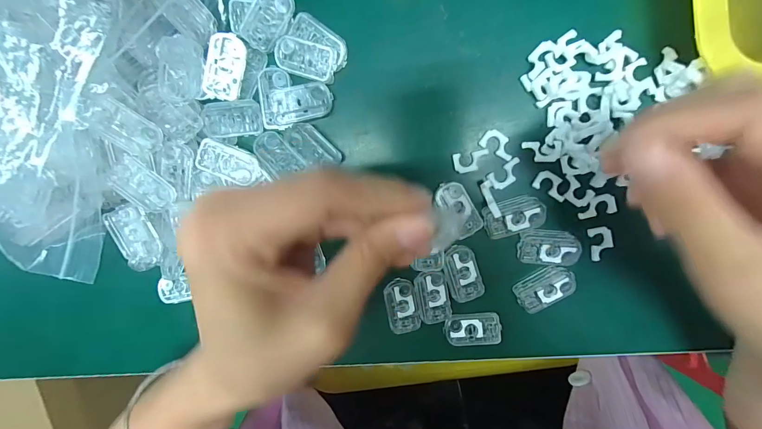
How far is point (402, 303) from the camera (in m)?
0.226
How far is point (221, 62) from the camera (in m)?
0.198
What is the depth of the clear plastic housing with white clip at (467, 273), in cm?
21.9
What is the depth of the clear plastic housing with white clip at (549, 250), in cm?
21.2
